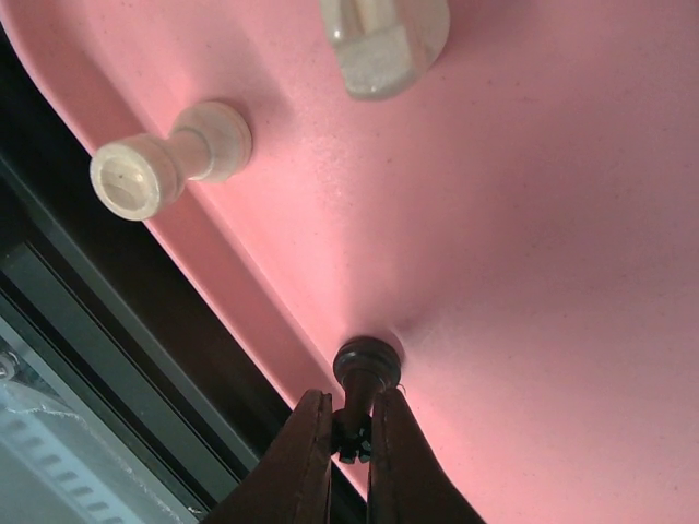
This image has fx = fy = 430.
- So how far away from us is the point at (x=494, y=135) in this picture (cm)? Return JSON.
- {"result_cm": 8.0}
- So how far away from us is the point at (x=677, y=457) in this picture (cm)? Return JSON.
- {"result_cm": 10.4}
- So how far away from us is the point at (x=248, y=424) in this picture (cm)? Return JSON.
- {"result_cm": 14.8}
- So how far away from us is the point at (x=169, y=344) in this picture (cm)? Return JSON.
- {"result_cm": 14.0}
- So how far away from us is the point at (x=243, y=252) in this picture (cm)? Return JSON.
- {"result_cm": 10.7}
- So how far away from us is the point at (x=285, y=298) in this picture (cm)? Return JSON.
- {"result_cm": 11.0}
